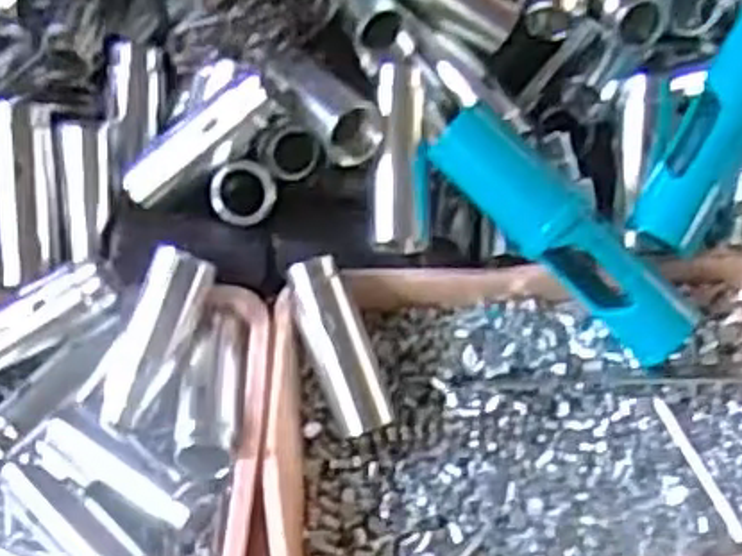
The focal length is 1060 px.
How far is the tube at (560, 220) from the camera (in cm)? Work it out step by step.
Edge pixels: (449, 121), (678, 350)
True span ~ 12.3 cm
Span in pixels = sqrt((678 - 449)**2 + (350 - 121)**2) = 324 px
Distance from the camera = focal length * true span / span in pixels = 1060 * 12.3 / 324 = 40.2 cm
